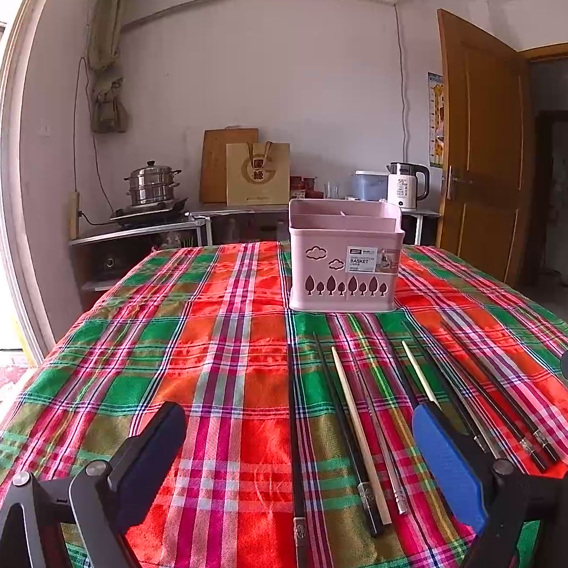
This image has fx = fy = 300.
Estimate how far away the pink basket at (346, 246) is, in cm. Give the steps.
True size ≈ 13.7 cm
Edge pixels: (291, 255), (399, 255)
Size in pixels = 399 - 291 = 108 px
Depth = focal length × true size / size in pixels = 300 × 13.7 / 108 = 38.1 cm
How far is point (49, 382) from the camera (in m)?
0.24
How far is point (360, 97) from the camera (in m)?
1.39
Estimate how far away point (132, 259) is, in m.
1.33
